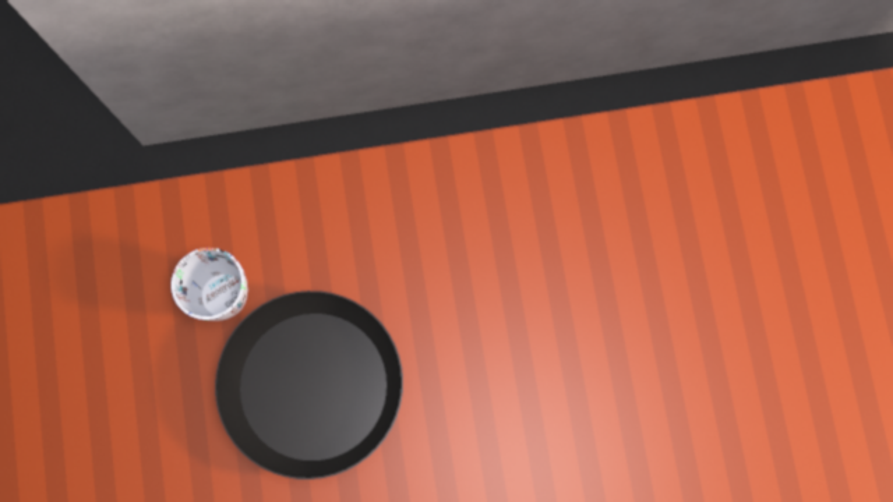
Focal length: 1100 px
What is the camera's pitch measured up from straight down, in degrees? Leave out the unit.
12

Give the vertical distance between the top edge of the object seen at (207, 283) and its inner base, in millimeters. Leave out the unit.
51

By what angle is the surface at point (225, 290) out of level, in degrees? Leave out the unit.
0

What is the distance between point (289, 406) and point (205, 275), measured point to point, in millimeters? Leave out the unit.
115

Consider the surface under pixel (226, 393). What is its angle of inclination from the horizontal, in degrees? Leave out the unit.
62

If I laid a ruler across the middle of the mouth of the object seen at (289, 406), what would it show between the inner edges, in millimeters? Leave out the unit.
131

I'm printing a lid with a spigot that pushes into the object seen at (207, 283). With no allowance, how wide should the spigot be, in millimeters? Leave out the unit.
47

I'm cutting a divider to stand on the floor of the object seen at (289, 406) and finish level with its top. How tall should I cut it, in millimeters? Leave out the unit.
23

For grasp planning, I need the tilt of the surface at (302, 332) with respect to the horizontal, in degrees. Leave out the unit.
0

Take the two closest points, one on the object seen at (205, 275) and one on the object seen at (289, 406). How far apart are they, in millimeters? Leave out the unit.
7

